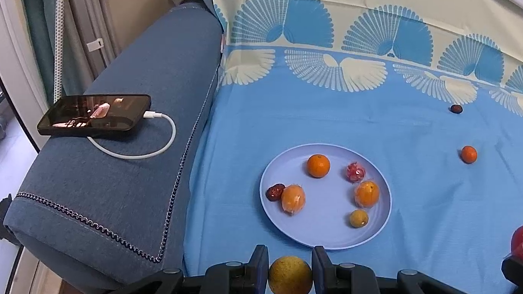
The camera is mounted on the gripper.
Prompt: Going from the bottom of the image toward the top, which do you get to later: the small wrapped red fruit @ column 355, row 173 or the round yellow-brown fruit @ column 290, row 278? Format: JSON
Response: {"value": "the small wrapped red fruit"}

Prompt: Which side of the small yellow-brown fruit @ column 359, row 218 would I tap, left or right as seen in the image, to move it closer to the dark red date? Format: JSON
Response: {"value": "right"}

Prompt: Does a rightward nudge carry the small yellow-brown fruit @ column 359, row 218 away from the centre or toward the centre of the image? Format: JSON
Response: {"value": "away from the centre"}

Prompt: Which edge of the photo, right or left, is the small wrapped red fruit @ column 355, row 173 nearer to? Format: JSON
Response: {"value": "right"}

